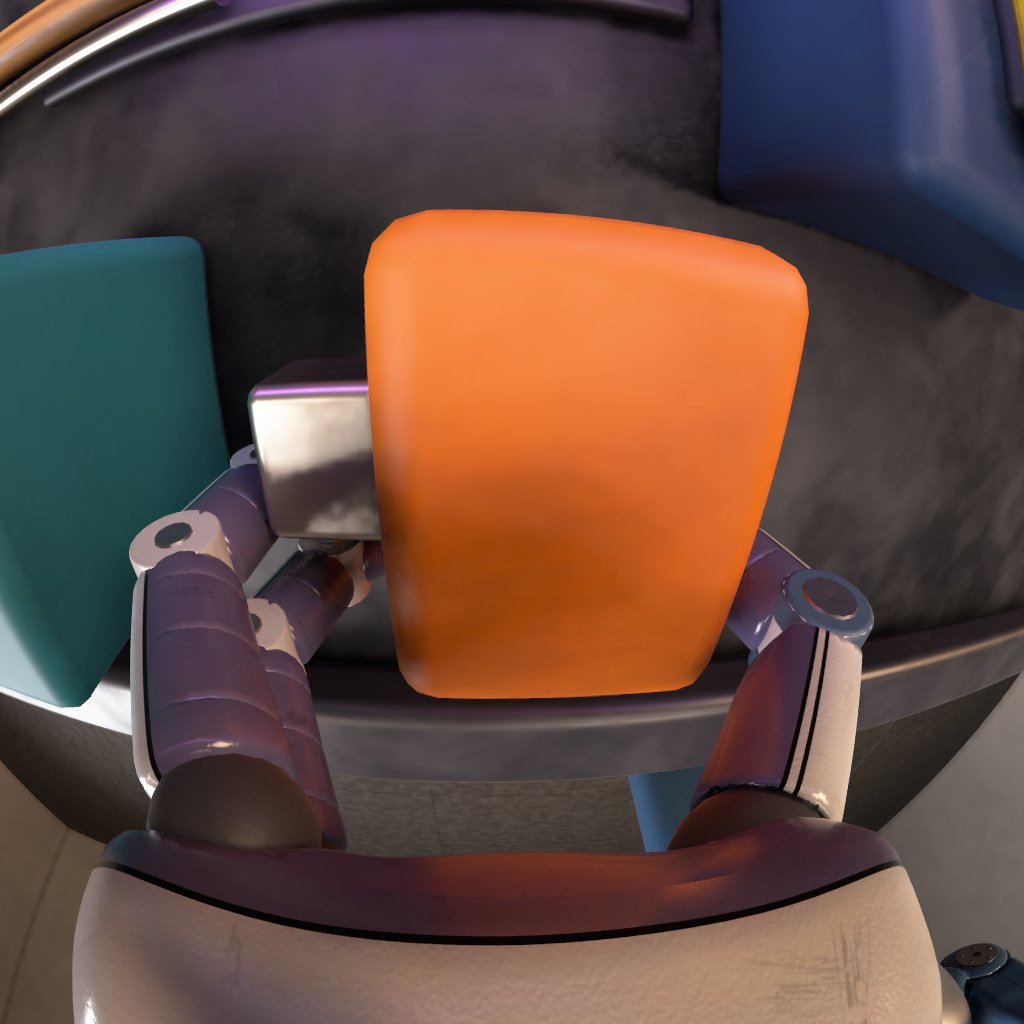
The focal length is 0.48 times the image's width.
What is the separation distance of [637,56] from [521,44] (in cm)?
3.6

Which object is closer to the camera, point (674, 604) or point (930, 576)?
point (674, 604)

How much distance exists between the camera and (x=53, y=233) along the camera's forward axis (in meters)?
0.108

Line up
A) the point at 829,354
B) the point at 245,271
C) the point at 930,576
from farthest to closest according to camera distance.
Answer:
the point at 930,576
the point at 829,354
the point at 245,271

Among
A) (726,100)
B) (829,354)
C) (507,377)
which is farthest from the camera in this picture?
(829,354)

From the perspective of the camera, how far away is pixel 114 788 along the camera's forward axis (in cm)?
200.7

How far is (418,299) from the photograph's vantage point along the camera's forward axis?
1.95 inches

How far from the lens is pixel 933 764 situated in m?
2.451

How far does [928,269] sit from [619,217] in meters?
0.122

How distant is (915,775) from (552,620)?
14.434 ft

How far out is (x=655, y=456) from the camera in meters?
0.060

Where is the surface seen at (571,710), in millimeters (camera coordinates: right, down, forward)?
(25, 83, 192)

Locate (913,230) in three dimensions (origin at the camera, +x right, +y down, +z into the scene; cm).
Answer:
(9.9, -6.9, 7.8)

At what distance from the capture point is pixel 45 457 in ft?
0.223

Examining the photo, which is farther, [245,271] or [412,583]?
[245,271]

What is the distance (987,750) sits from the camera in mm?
2159

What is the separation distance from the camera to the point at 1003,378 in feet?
0.503

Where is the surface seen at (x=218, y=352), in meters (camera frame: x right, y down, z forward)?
(-0.101, -0.055, 0.142)

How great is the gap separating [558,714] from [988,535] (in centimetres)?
28.6

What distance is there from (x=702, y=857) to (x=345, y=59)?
19.3cm

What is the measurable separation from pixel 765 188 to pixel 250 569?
0.491ft

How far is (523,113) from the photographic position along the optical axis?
112 millimetres

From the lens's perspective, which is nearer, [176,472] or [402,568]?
[402,568]
